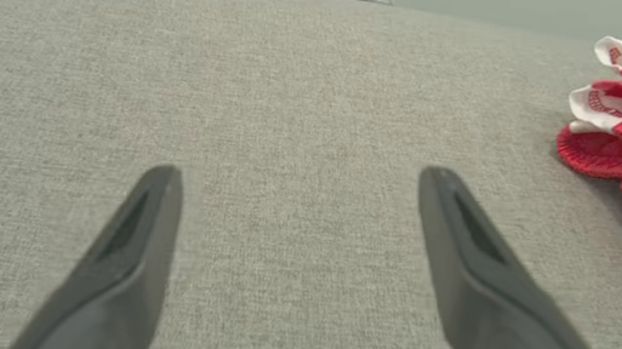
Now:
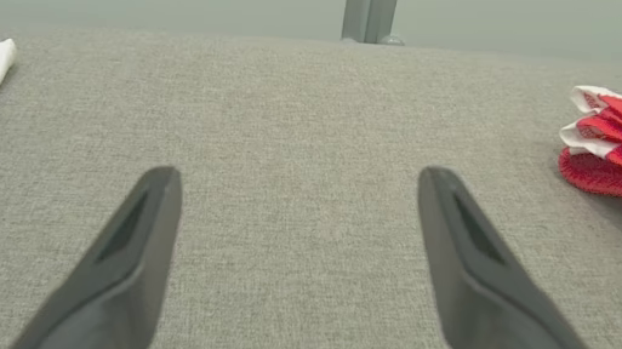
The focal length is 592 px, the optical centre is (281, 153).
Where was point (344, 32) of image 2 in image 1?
out of view
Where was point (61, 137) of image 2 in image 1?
out of view
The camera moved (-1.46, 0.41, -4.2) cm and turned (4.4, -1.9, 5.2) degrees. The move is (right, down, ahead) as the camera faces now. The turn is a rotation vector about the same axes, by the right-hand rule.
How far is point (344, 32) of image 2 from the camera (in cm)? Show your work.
In image 1: out of view, so can't triangulate
Depth by eye ≈ 80.0 cm
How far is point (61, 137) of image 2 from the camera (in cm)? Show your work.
In image 1: out of view, so can't triangulate
Depth by eye ≈ 31.5 cm
